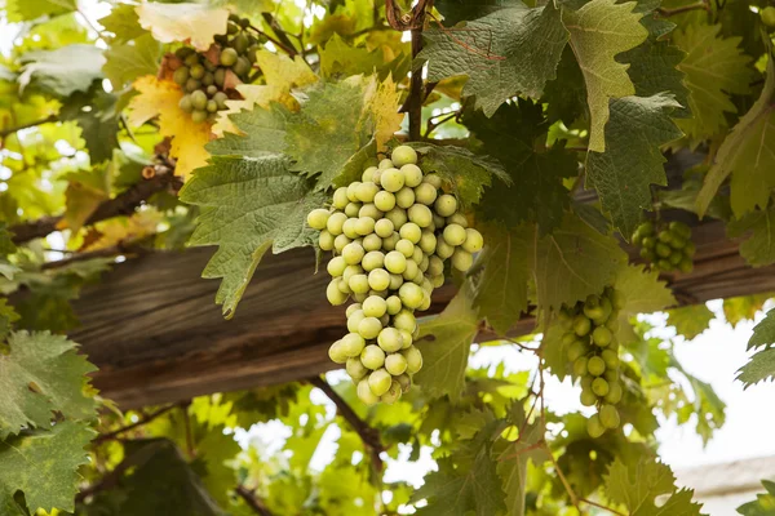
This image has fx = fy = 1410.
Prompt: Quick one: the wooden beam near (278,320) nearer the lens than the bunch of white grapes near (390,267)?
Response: No.

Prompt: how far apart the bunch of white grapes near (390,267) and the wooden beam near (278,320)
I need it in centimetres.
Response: Straight line: 65.0 cm.

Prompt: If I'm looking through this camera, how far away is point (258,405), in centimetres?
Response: Around 204.4 cm.

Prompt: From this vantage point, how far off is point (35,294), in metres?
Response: It's about 1.738 m away.

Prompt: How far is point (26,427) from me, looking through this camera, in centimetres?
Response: Approximately 127.9 cm.

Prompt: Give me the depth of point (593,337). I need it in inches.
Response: Somewhere near 52.9 in.

